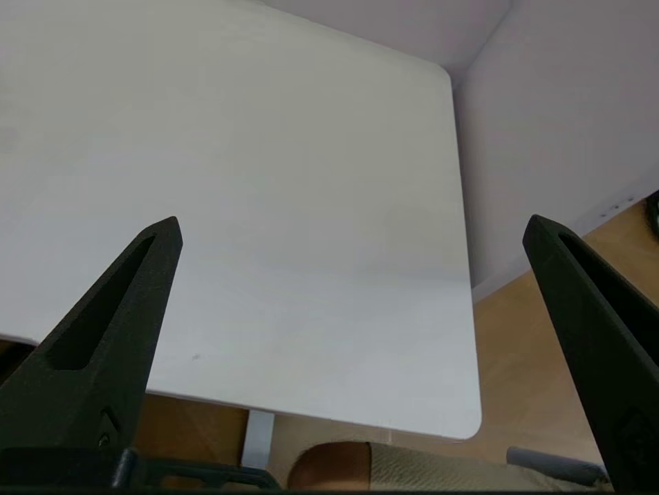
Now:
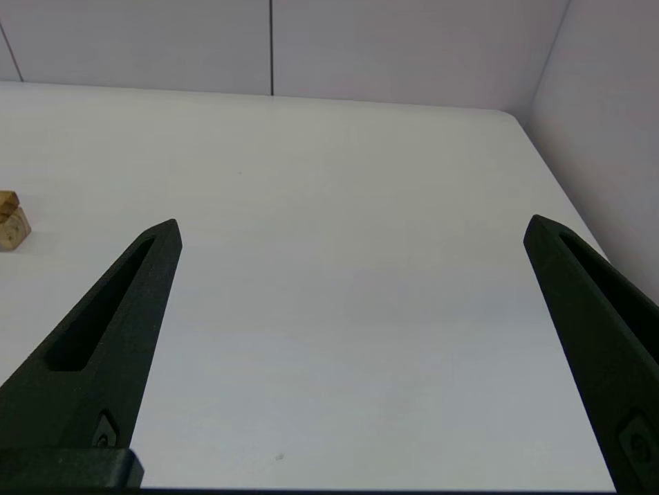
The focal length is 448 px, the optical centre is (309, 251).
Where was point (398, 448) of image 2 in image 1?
[267, 357]
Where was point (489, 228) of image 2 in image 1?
[382, 195]
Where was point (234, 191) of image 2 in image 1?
[180, 113]
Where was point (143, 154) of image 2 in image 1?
[93, 46]
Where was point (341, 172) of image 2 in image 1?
[278, 111]
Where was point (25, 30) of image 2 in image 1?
out of view
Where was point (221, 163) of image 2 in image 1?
[170, 75]
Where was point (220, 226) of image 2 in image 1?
[164, 150]
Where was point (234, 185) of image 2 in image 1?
[180, 105]
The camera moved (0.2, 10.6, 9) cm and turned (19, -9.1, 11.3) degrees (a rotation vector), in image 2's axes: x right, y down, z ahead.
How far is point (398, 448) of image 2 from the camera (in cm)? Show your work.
Match in image 1: (267, 357)
Lens distortion: small
With the camera's turn undone = (267, 357) rotated by (-19, 9.1, -11.3) degrees = (379, 534)
Shift in y = 534 - 448 = 86 px
Pixels from centre = 534 - 251 = 283 px
Depth = (focal length * move down - pixels from centre * move ahead) / shift = (448 * 10.6 - 283 * 9) / 86 = (4748.8 - 2547) / 86 = 2201.8 / 86 = 25.6 cm
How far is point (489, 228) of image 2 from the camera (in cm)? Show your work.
Match in image 1: (382, 195)
Lens distortion: small
With the camera's turn undone = (382, 195) rotated by (-19, 9.1, -11.3) degrees = (461, 324)
Shift in y = 324 - 228 = 96 px
Pixels from centre = 324 - 251 = 73 px
Depth = (focal length * move down - pixels from centre * move ahead) / shift = (448 * 10.6 - 73 * 9) / 96 = (4748.8 - 657) / 96 = 4091.8 / 96 = 42.6 cm
